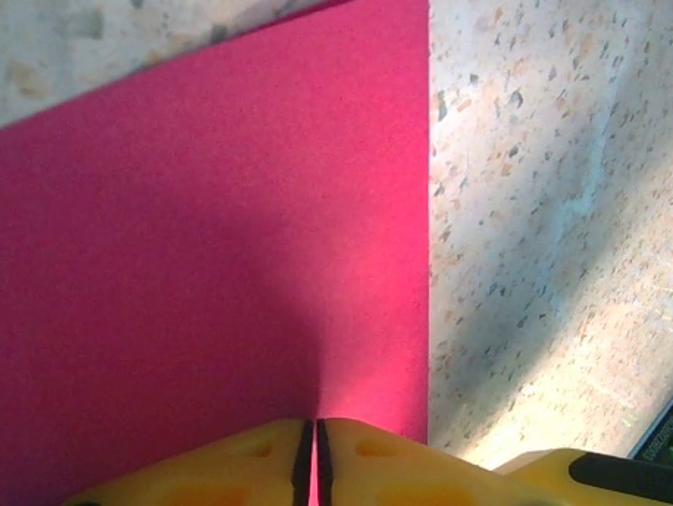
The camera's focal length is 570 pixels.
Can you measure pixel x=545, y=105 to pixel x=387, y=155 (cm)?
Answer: 4.8 centimetres
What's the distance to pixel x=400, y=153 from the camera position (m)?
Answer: 0.078 metres
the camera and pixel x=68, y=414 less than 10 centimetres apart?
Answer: yes
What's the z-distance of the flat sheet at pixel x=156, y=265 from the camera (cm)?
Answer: 5.8 centimetres
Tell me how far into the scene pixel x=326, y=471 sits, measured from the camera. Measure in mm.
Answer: 77 millimetres
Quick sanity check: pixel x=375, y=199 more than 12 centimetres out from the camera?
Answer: no
